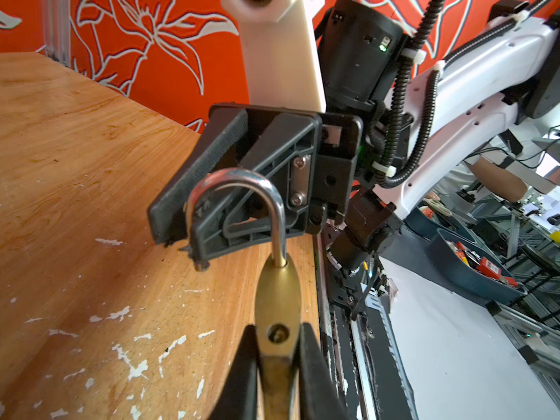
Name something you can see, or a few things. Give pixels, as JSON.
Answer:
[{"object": "brass padlock", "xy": [277, 291]}]

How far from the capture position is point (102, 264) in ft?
0.867

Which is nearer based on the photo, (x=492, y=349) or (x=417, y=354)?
(x=417, y=354)

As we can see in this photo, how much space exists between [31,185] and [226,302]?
0.926 ft

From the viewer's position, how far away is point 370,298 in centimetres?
43.4

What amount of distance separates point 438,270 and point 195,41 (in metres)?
0.832

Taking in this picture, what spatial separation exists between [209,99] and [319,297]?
0.541 m

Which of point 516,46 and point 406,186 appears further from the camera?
point 406,186

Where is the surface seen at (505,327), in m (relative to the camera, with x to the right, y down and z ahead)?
(0.547, 0.265, 0.589)

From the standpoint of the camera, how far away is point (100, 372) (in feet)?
0.665

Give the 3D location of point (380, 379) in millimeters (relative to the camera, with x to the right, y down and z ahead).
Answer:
(135, 212, 325)

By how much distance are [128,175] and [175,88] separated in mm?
350

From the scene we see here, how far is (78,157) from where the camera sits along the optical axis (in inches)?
14.01

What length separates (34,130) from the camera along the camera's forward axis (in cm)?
35.4

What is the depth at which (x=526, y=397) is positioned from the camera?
437 millimetres

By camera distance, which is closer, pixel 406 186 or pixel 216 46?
pixel 406 186

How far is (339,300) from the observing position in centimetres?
38.9

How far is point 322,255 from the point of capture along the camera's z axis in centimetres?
46.4
